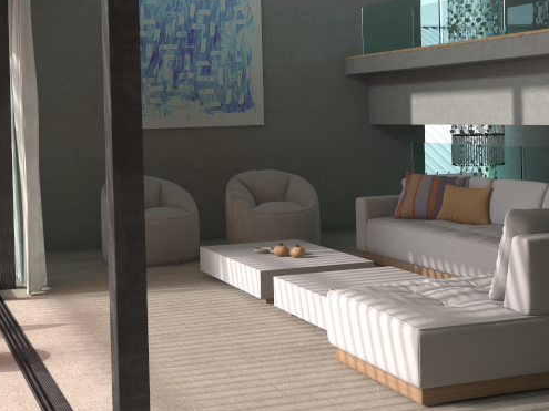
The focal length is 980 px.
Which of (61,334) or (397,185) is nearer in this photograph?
(61,334)

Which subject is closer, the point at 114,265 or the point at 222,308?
the point at 114,265

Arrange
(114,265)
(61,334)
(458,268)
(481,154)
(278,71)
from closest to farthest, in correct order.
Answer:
(114,265)
(61,334)
(458,268)
(481,154)
(278,71)

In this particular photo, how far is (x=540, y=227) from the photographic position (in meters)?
4.87

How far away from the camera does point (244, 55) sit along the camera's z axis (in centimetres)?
1059

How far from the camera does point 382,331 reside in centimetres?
483

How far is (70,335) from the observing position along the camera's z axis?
6.23m

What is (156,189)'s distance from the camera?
31.3 feet

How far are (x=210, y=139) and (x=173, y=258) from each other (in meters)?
2.00

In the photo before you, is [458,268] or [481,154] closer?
[458,268]

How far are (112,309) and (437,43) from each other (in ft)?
21.3

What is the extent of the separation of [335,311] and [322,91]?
5980mm

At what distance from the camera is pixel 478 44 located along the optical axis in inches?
338

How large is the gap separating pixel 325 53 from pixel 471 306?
254 inches

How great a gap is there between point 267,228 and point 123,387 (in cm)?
547

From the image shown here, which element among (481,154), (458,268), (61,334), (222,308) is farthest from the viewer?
(481,154)

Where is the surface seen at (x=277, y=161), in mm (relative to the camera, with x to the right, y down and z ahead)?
(35, -495, 10864)

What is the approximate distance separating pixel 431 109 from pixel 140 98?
6.59 meters

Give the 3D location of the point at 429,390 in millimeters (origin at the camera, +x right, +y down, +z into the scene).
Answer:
(708, 841, 4609)

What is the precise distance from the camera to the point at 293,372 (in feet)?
17.2

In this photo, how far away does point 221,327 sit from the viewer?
6.37 m

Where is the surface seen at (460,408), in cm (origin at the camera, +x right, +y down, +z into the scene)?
(85, 92, 460)

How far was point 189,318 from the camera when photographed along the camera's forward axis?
262 inches
